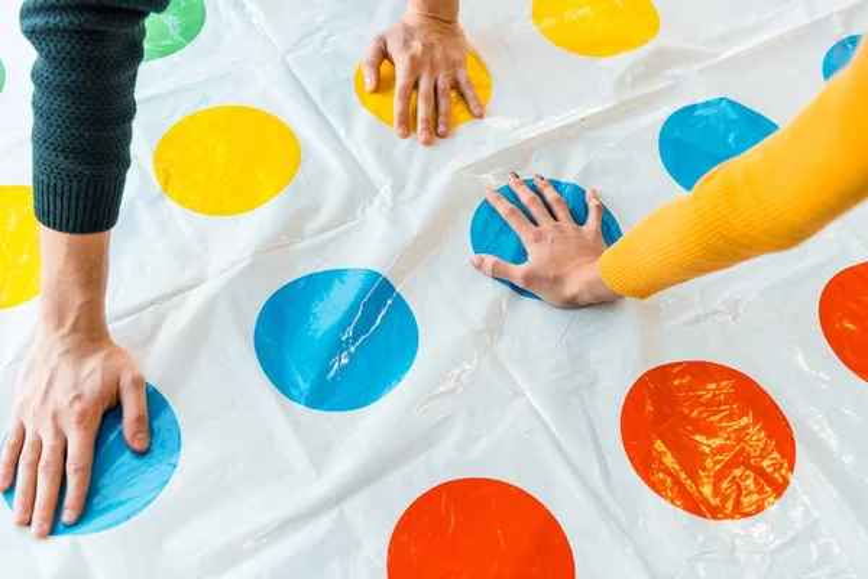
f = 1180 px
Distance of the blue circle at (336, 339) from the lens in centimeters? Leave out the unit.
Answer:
117.0
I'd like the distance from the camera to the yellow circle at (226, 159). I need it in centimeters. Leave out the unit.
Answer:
127.8
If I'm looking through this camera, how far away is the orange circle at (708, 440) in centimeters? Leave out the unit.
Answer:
114.4
